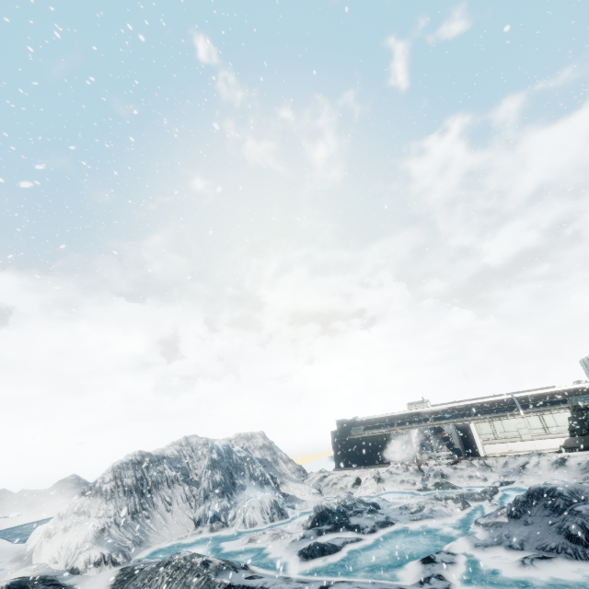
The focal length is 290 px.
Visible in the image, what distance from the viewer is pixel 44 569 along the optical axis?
15031mm

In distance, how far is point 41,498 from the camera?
40.5m

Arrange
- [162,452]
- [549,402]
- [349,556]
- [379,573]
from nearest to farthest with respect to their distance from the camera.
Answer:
[379,573] → [349,556] → [162,452] → [549,402]

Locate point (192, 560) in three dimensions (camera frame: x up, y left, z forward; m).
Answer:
(-10.79, 4.12, 11.92)

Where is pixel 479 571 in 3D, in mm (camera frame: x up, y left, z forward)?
(-9378, -6267, 9953)

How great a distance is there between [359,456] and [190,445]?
16917 millimetres

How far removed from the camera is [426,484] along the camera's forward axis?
73.9 feet

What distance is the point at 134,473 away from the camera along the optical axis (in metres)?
21.0

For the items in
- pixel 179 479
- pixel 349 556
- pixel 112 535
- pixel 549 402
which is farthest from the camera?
pixel 549 402

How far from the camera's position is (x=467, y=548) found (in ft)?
37.6

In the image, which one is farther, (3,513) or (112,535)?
(3,513)

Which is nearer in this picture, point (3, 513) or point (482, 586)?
point (482, 586)

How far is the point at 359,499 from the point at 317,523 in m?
3.79

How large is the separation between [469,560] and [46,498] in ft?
173

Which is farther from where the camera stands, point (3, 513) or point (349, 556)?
point (3, 513)

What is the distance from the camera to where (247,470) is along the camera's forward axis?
25.0m

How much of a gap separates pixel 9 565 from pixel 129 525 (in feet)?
23.0

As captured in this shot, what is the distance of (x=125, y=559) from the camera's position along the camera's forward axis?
588 inches

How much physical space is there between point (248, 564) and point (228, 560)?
1207mm

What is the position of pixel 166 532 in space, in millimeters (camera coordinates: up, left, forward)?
(-14970, 8078, 18531)

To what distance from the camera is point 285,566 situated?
12344 mm

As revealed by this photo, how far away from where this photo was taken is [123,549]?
51.5 ft

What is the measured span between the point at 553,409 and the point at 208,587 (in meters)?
27.8
